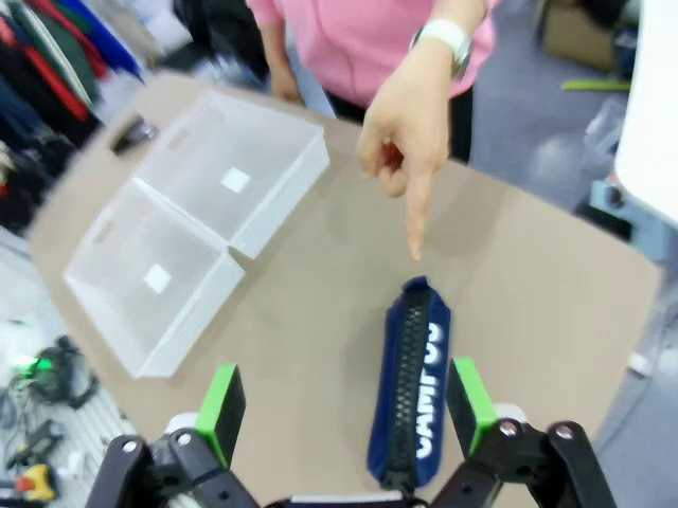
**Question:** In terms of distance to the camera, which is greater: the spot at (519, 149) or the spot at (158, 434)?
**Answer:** spot at (519, 149)

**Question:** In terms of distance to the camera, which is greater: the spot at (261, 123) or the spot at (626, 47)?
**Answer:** spot at (626, 47)

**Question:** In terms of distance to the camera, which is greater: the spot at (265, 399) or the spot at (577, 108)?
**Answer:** spot at (577, 108)

